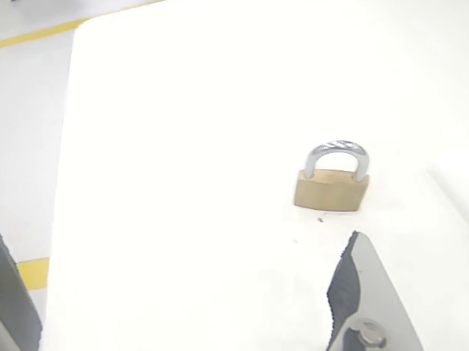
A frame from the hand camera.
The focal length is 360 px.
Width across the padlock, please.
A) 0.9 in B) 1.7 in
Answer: B)
